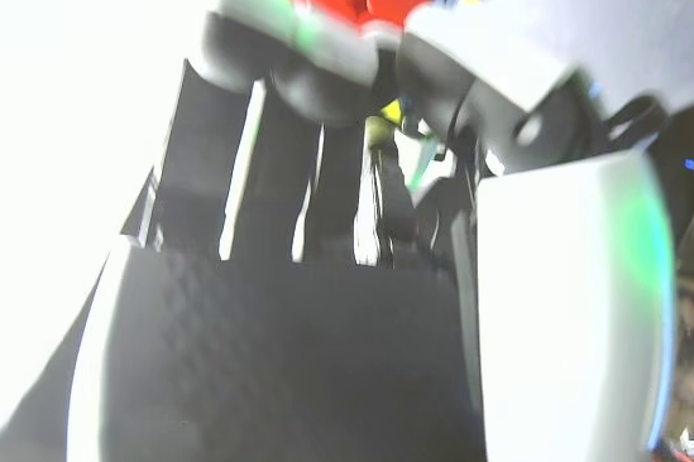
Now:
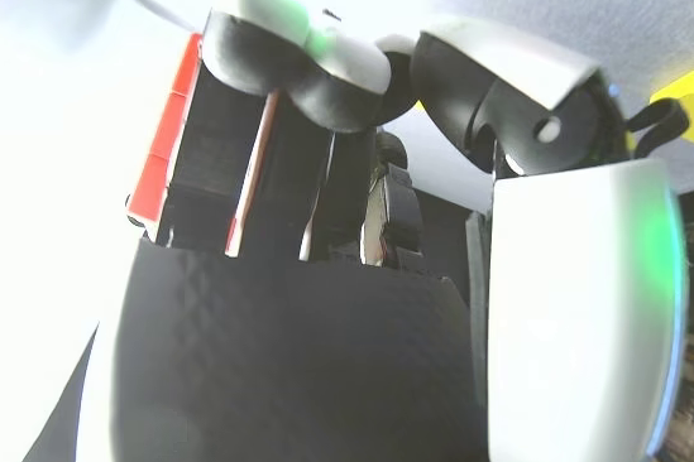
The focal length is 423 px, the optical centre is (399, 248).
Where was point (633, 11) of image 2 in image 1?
out of view
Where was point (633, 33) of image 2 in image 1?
out of view
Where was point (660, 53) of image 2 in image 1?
out of view
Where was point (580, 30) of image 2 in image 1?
out of view
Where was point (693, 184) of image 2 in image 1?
out of view
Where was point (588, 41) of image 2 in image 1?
out of view
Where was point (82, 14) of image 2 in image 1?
out of view
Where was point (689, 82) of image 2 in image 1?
out of view
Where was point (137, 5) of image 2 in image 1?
out of view
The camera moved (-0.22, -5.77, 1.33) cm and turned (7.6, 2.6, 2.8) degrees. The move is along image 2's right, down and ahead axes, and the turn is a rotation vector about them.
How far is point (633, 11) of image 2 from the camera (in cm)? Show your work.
In image 1: out of view, so can't triangulate
Depth by eye ≈ 23.1 cm
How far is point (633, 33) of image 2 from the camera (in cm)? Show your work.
In image 1: out of view, so can't triangulate
Depth by eye ≈ 24.6 cm
